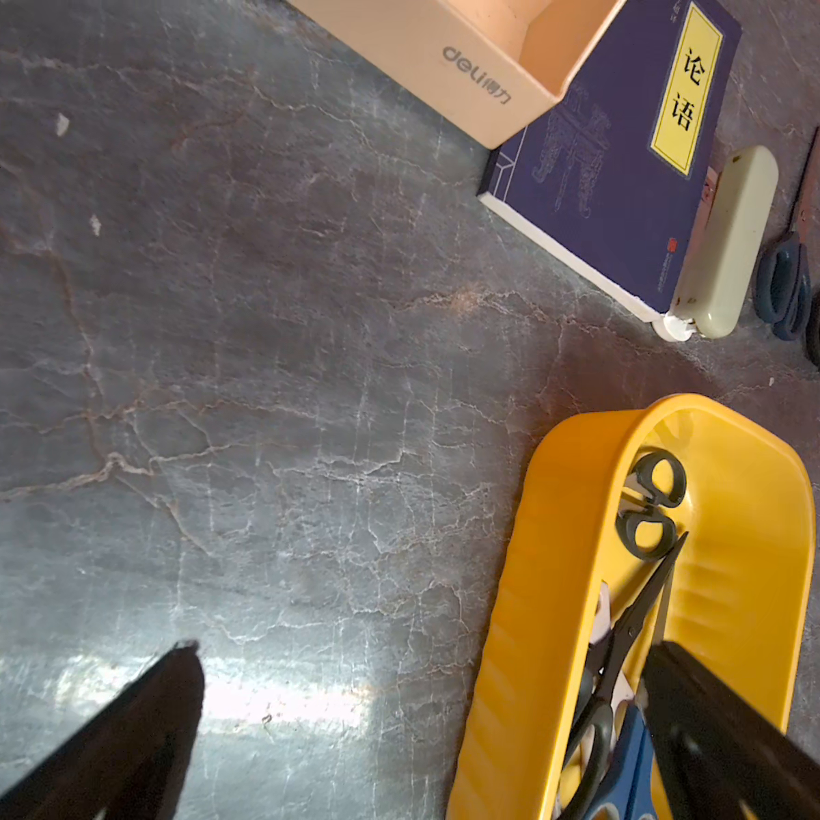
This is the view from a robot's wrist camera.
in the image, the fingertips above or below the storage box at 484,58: Below
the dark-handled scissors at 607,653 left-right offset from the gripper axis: Right: 0.100 meters
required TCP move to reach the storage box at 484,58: Right: 0.023 meters, up: 0.119 meters, forward: 0.143 meters
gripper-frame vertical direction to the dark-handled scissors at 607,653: Down
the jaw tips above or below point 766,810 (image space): Above
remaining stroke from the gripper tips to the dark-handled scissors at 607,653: 0.103 meters
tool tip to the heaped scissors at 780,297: 0.374 meters
